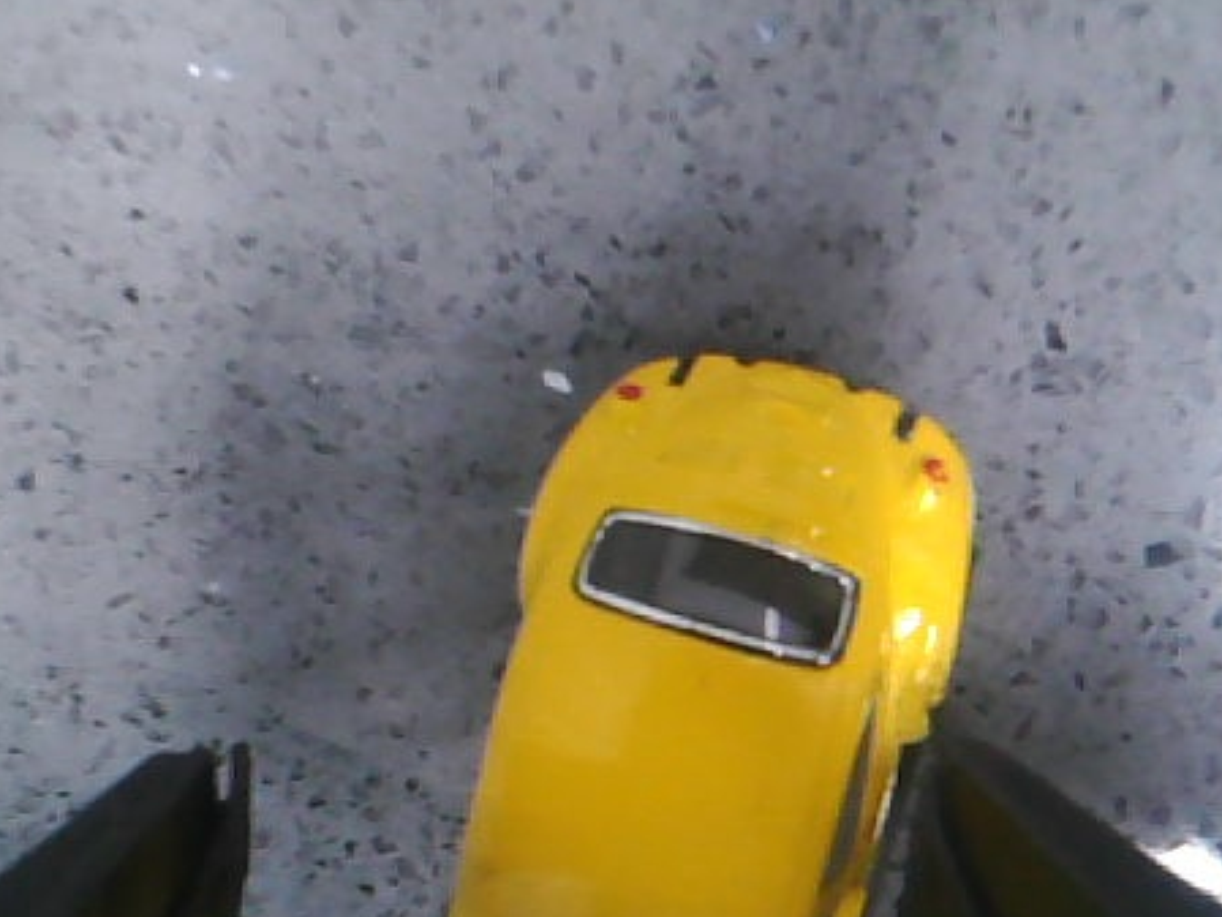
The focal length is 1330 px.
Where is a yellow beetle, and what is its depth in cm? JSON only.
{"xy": [749, 542], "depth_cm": 12.6}
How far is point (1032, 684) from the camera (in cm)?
14.9
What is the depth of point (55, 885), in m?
0.087
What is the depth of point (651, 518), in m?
0.129
